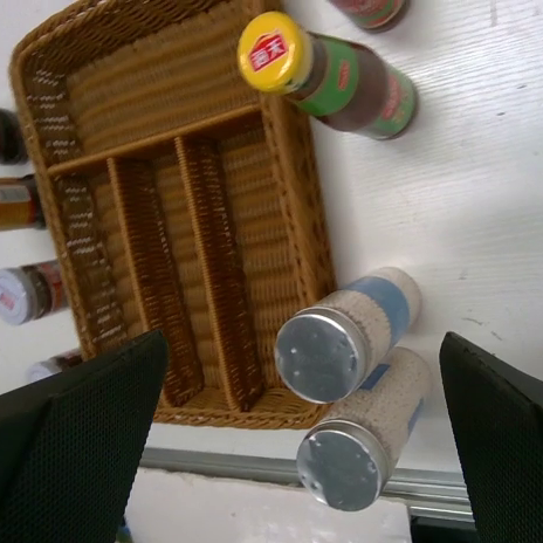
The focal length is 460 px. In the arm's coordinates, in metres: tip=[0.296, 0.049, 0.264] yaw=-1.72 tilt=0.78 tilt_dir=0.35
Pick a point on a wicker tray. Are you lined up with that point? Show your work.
Wicker tray: pixel (164, 187)
Spot straight below the gripper: (446, 246)
Error right in the picture ≈ -0.285 m
Error up in the picture ≈ 0.044 m
Picture right, in the arm's axes = (cos(yaw), sin(yaw)) = (cos(-1.72), sin(-1.72)) = (-0.149, -0.989)
Picture up, in the arm's axes = (-sin(yaw), cos(yaw)) = (0.989, -0.149)
Move = error right × picture right + error up × picture up = -0.285 × (-0.149, -0.989) + 0.044 × (0.989, -0.149) = (0.086, 0.275) m
Goal = tip + move = (0.296, 0.049) + (0.086, 0.275) = (0.382, 0.324) m
Length of the move = √(0.086² + 0.275²) = 0.288 m
Lined up (within 0.02 m)? 0.288 ≥ 0.02, so no
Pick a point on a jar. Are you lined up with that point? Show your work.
Jar: pixel (338, 81)
Spot straight below the gripper: (446, 246)
Error right in the picture ≈ -0.033 m
Error up in the picture ≈ 0.101 m
Picture right, in the arm's axes = (cos(yaw), sin(yaw)) = (cos(-1.72), sin(-1.72)) = (-0.149, -0.989)
Picture up, in the arm's axes = (-sin(yaw), cos(yaw)) = (0.989, -0.149)
Move = error right × picture right + error up × picture up = -0.033 × (-0.149, -0.989) + 0.101 × (0.989, -0.149) = (0.105, 0.018) m
Goal = tip + move = (0.296, 0.049) + (0.105, 0.018) = (0.401, 0.067) m
Length of the move = √(0.105² + 0.018²) = 0.107 m
Lined up (within 0.02 m)? 0.107 ≥ 0.02, so no
